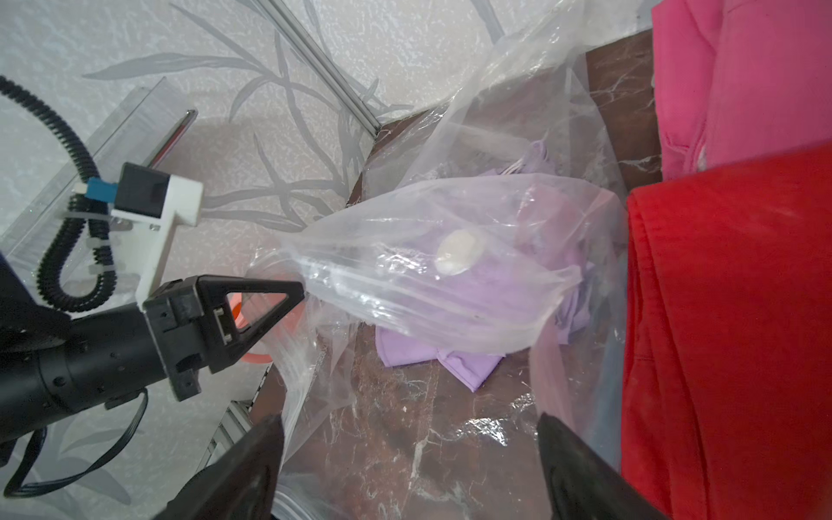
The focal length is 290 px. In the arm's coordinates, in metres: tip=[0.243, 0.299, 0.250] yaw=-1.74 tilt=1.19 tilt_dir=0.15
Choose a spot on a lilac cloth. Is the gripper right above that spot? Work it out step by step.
Lilac cloth: at (400, 351)
Where the gripper would land: (581, 465)
Error right in the image: about -0.179 m
Error up in the image: about 0.123 m
Image right, in the arm's axes = (cos(yaw), sin(yaw)) = (cos(-1.74), sin(-1.74)) = (-0.168, -0.986)
Image up, in the arm's axes = (-sin(yaw), cos(yaw)) = (0.986, -0.168)
Move = error right * image right + error up * image up = -0.179 * (-0.168, -0.986) + 0.123 * (0.986, -0.168) = (0.151, 0.156) m
Goal = tip + move = (0.243, 0.299) + (0.151, 0.156) = (0.394, 0.455) m
Length of the move = sqrt(0.151^2 + 0.156^2) = 0.217 m
Lined up (within 0.02 m)? 0.217 >= 0.02, so no
